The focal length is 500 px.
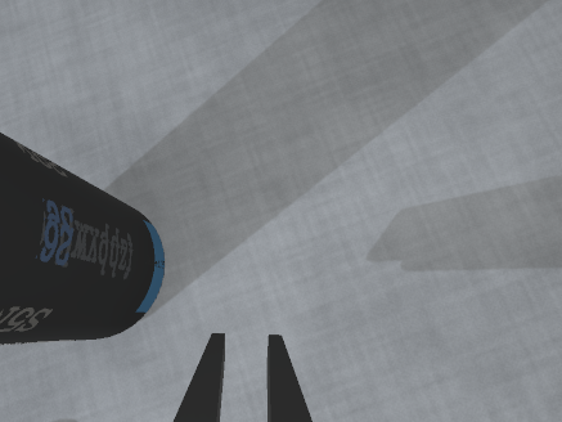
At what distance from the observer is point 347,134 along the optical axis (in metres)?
0.198

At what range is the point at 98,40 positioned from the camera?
220 millimetres

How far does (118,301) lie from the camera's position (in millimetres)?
158

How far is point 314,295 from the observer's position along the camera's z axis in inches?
7.30

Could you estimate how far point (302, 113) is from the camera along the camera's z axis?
0.202 metres

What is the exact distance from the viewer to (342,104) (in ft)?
0.658

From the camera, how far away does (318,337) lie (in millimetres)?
182

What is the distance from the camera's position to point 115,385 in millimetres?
186

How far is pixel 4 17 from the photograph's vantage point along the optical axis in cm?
22.9
